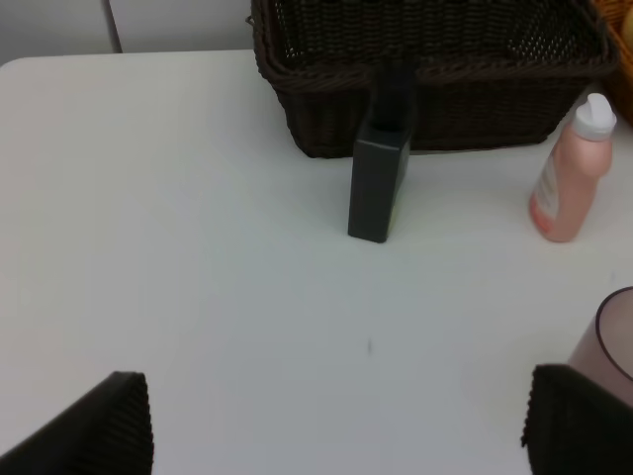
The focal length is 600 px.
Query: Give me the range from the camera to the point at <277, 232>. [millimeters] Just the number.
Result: 492
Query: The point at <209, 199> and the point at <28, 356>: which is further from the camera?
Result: point at <209, 199>
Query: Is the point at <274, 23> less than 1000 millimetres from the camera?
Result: Yes
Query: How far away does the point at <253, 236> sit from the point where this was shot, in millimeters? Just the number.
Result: 489
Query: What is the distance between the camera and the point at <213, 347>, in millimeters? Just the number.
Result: 422
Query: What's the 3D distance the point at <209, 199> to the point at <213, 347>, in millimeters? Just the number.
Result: 144
